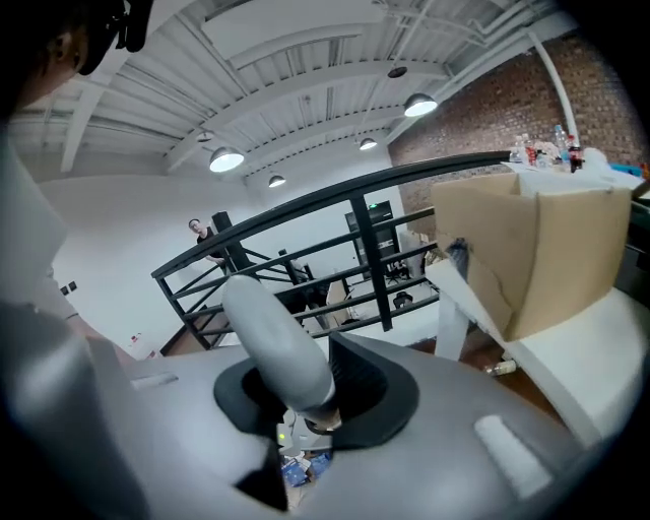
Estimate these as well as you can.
Less than 0.5 m from the camera: is that where the spot at pixel (x=349, y=269) is? Write 1 for yes and 0 for no.
0
If you measured from the camera, how much farther would the spot at pixel (x=396, y=245) be than the spot at pixel (x=361, y=321)? No need to be exact. Reply in plain English.
The camera's distance to the spot at pixel (x=396, y=245) is greater than its distance to the spot at pixel (x=361, y=321) by 5.3 m.
I'd like the distance from the camera to the spot at pixel (x=388, y=275). No need to be exact. Reply in plain English.
The image puts the spot at pixel (x=388, y=275) at a depth of 5.9 m.
i need the depth for the spot at pixel (x=311, y=147)
No need to be exact. Reply in plain English.
In camera coordinates, the spot at pixel (x=311, y=147) has a depth of 4.7 m.
What's the camera's distance to the spot at pixel (x=245, y=132)? No need to be exact. Reply in plain English.
The depth at the spot at pixel (x=245, y=132) is 2.5 m.
